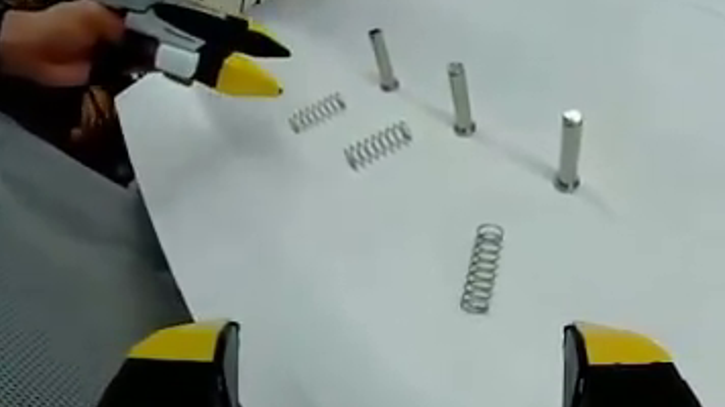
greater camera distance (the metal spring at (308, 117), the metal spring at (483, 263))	the metal spring at (308, 117)
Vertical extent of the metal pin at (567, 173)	6 cm
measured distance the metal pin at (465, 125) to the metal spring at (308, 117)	15 cm
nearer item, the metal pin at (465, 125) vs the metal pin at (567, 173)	the metal pin at (567, 173)
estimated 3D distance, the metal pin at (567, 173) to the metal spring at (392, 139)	14 cm
